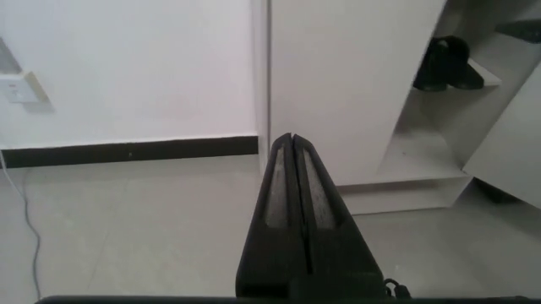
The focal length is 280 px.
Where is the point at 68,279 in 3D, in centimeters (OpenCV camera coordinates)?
(-38.7, 24.4, 53.1)

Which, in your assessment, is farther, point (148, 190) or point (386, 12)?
point (148, 190)

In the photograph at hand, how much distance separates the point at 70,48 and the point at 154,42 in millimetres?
166

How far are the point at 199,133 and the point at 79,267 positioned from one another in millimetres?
384

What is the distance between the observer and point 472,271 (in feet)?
1.861

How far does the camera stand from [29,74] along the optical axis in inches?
22.24

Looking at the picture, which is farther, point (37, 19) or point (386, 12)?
point (37, 19)

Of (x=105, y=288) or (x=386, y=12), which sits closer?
(x=386, y=12)

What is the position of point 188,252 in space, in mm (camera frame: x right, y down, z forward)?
(-167, 205, 573)

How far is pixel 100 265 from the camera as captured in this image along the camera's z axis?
21.69 inches

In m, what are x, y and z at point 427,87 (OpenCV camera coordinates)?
(0.273, -0.116, 0.466)

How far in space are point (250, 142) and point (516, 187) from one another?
0.573 meters

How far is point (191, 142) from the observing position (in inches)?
28.35

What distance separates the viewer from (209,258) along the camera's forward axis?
0.566 metres

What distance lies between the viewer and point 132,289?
519 mm

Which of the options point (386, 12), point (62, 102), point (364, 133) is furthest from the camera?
point (62, 102)

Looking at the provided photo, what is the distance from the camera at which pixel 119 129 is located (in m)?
0.679

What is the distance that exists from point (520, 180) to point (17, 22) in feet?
3.222

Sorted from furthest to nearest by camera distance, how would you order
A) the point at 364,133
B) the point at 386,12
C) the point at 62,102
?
1. the point at 62,102
2. the point at 364,133
3. the point at 386,12

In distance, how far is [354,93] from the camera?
0.412 m

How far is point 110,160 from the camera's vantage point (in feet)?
2.370

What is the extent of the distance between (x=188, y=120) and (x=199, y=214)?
0.231 m

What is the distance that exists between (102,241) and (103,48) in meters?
0.404
